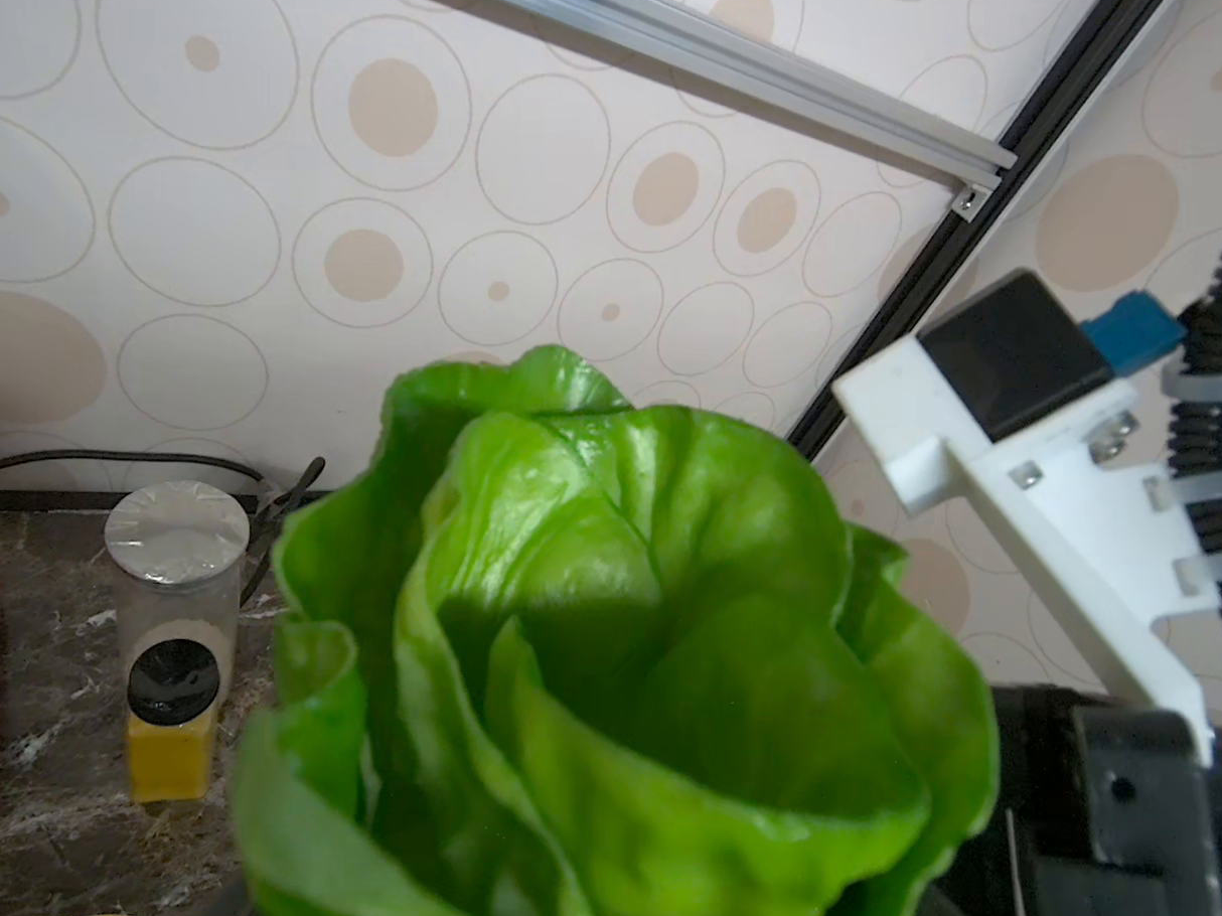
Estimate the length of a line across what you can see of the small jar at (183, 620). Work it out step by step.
True size ≈ 18.3 cm
Edge pixels: (173, 483), (198, 799)
Size in pixels = √((198 − 173)² + (799 − 483)²) = 317 px
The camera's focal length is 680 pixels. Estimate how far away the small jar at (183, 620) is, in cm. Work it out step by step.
Distance = focal length × true size ÷ size in pixels = 680 × 18.3 ÷ 317 = 39.3 cm
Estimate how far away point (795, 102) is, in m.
0.504
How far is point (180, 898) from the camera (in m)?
0.388
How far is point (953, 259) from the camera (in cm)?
67.6
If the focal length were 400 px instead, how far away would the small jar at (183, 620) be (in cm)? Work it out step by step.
Distance = focal length × true size ÷ size in pixels = 400 × 18.3 ÷ 317 = 23.1 cm
